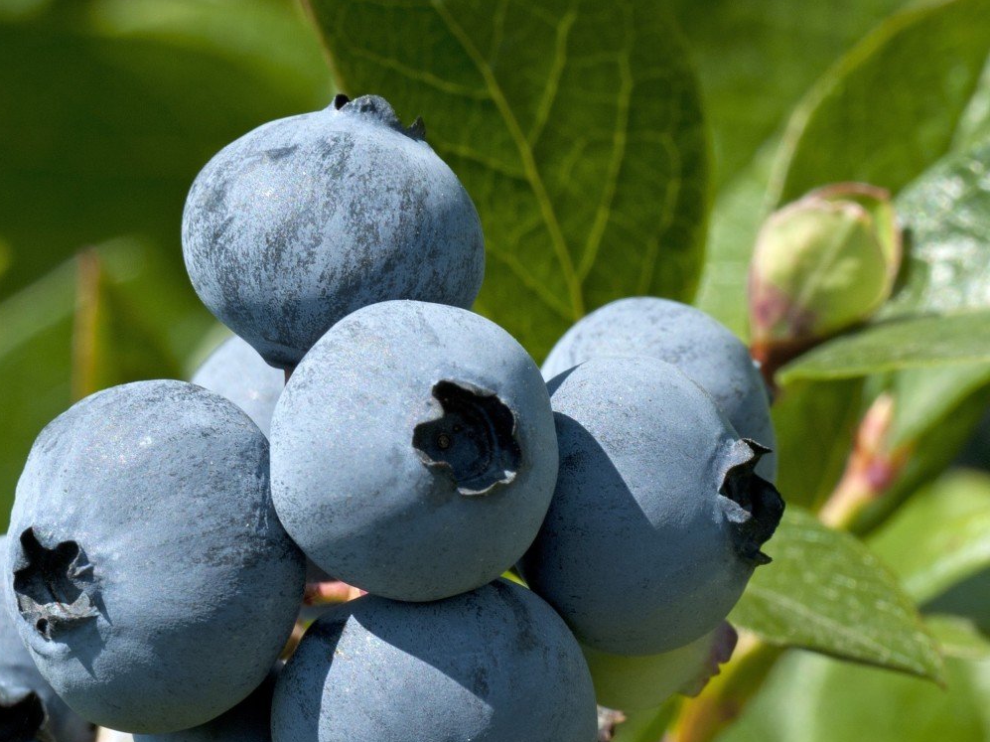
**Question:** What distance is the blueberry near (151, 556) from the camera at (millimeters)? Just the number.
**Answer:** 98

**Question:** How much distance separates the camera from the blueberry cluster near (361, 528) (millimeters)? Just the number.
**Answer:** 97

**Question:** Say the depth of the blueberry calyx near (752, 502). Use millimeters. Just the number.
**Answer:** 104

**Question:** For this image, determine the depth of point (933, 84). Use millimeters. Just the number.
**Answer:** 144

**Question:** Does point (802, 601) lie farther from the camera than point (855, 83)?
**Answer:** No.

